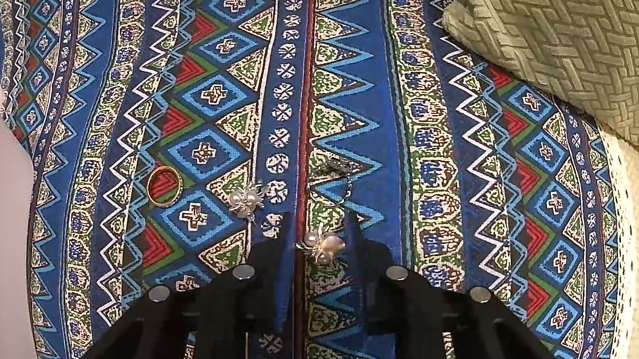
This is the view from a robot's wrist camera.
> how far away is the silver pearl brooch at pixel x=324, y=246 from the camera in this shot
Roughly is fine.
5 inches
> Would the silver pearl brooch at pixel x=324, y=246 go between two walls 0.3 inches apart? Write 1 for yes and 0 for no.
0
> How much distance lies between the cloth at pixel x=228, y=16 and the silver pearl brooch at pixel x=324, y=246, point to point? Roughly is fine.
6 inches
> How far is the cloth at pixel x=228, y=16 from where the picture was taken? Roughly is fine.
7 inches
